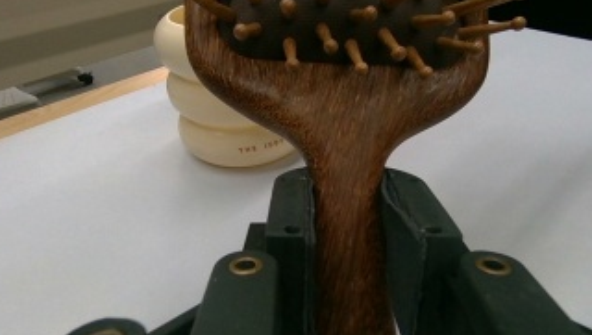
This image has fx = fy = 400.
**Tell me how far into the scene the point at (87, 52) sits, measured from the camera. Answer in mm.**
roughly 1341 millimetres

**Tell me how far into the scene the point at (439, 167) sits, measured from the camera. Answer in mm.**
roughly 276 millimetres

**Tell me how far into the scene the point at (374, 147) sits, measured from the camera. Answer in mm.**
roughly 83 millimetres

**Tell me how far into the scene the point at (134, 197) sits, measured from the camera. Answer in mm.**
roughly 275 millimetres

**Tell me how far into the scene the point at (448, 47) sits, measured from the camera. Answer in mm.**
roughly 85 millimetres

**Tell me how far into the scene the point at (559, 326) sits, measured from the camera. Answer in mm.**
roughly 49 millimetres

